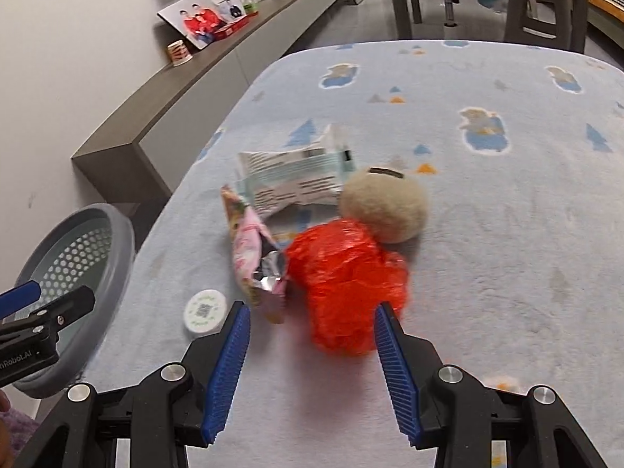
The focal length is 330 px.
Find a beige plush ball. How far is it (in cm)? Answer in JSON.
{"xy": [387, 207], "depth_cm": 19.8}
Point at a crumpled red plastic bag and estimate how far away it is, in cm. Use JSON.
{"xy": [347, 289], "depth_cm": 14.2}
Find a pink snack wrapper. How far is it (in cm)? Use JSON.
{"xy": [252, 247], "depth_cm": 21.3}
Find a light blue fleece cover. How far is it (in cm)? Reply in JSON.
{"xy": [522, 173], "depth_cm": 25.2}
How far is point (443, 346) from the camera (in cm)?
18.6
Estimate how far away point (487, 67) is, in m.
0.381
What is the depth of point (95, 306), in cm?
25.0
